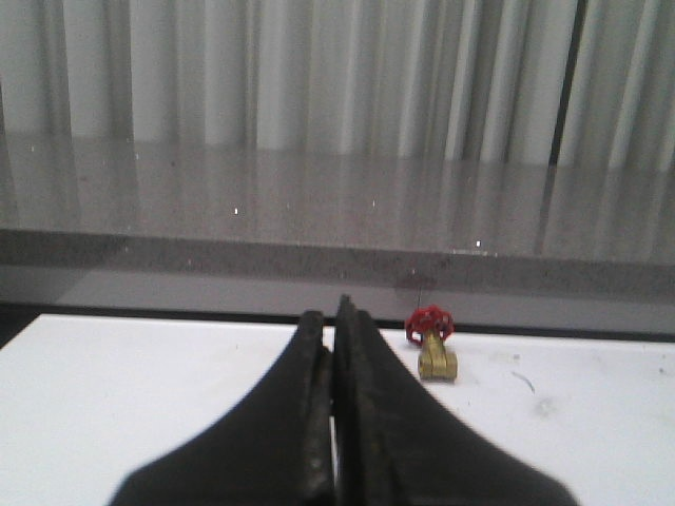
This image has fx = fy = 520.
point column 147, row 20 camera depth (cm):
107.8
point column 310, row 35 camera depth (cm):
113.4
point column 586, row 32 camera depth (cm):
109.9
